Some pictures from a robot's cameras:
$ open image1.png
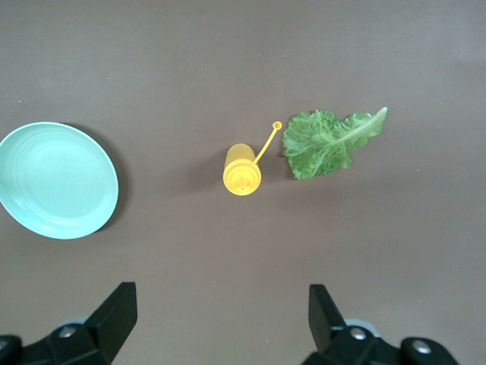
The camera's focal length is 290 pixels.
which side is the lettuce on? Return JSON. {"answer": "right"}
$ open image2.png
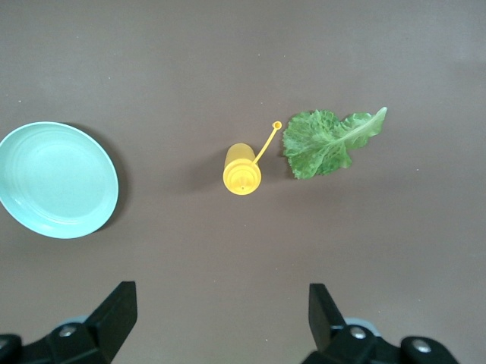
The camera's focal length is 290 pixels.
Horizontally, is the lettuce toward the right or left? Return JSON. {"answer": "right"}
